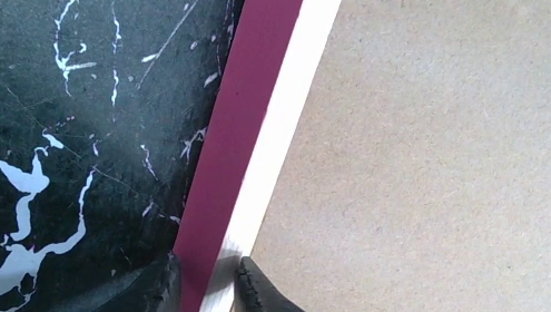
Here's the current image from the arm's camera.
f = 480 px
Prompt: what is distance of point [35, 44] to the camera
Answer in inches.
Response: 4 inches

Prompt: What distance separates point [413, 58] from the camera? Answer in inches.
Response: 6 inches

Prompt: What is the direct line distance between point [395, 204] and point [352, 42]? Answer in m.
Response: 0.06 metres

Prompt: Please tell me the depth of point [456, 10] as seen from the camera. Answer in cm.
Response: 17 centimetres

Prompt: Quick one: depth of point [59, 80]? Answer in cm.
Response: 10 centimetres

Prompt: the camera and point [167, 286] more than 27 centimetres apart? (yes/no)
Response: no

